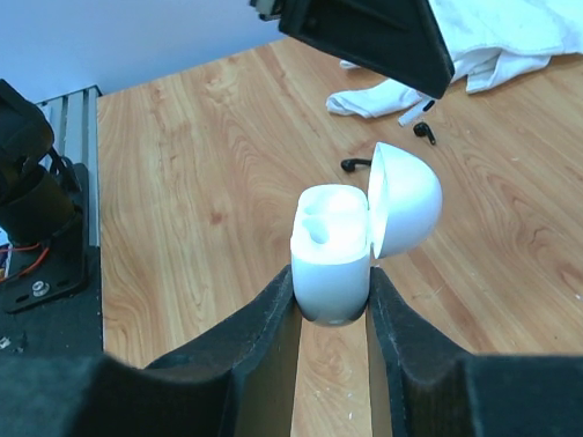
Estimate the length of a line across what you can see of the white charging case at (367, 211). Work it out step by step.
Physical size: about 4.7 cm
Edge pixels: (296, 296), (414, 157)
Size in pixels = sqrt((414 - 296)^2 + (296 - 157)^2) = 182 px
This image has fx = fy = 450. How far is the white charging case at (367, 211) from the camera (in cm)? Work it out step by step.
Depth = focal length * physical size / size in pixels = 450 * 4.7 / 182 = 11.6 cm
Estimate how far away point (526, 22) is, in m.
0.546
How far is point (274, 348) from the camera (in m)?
0.089
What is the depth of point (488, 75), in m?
0.536
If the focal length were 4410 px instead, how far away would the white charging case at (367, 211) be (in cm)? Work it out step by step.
Depth = focal length * physical size / size in pixels = 4410 * 4.7 / 182 = 113.9 cm
